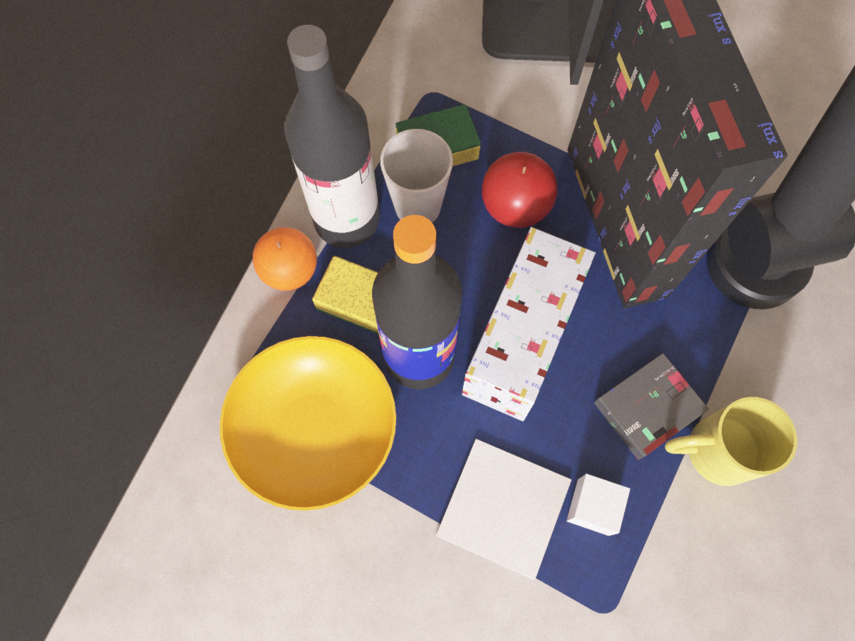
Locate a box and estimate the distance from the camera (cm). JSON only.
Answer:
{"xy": [650, 406], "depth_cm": 77.3}

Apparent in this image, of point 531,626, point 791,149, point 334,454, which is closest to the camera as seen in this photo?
point 531,626

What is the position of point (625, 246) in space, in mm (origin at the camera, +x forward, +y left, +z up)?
(783, -204, 77)

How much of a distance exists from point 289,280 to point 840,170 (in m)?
0.522

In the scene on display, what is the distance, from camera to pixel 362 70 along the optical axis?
93.6 cm

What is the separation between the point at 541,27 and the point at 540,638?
70.4cm

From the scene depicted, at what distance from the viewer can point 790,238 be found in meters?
0.724

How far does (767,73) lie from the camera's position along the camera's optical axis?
3.066 ft

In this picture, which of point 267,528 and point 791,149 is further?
point 791,149

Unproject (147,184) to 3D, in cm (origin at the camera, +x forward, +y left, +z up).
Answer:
(169.8, 62.6, 30.5)

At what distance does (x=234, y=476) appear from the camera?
776mm

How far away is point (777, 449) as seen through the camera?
2.397ft

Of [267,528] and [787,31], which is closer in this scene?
[267,528]

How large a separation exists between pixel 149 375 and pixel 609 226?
108.5 centimetres

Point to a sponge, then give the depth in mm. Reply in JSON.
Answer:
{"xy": [348, 293], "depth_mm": 805}

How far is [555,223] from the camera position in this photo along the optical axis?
34.13 inches

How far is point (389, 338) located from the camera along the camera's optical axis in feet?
2.182

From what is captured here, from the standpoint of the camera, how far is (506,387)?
2.344 ft

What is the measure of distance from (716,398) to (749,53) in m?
0.448
